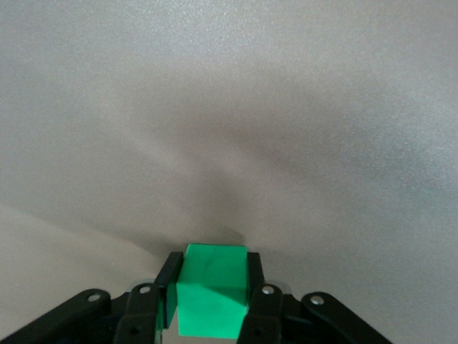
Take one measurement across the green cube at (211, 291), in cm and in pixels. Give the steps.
True size ≈ 3.3 cm
Opposite edges: (176, 291), (247, 291)
Size in pixels = 247 - 176 = 71 px
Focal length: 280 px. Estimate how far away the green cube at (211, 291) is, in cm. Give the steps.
Depth = focal length * true size / size in pixels = 280 * 3.3 / 71 = 13.0 cm
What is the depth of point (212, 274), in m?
0.135
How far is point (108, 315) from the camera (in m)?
0.106
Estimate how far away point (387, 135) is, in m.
0.128
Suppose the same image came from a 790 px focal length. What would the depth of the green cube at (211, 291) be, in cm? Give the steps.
Depth = focal length * true size / size in pixels = 790 * 3.3 / 71 = 36.7 cm
